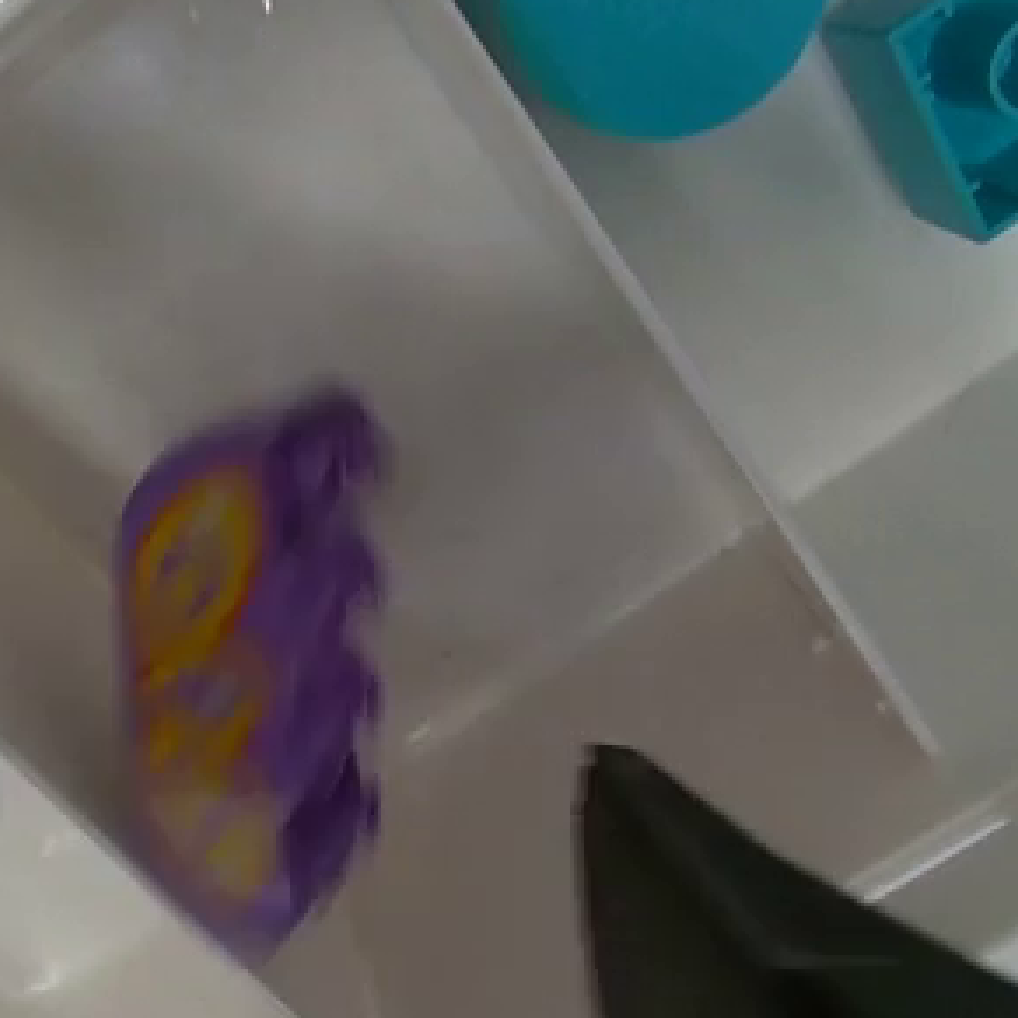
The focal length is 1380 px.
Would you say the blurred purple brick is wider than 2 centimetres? Yep.
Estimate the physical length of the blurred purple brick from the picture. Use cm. 7.0 centimetres.
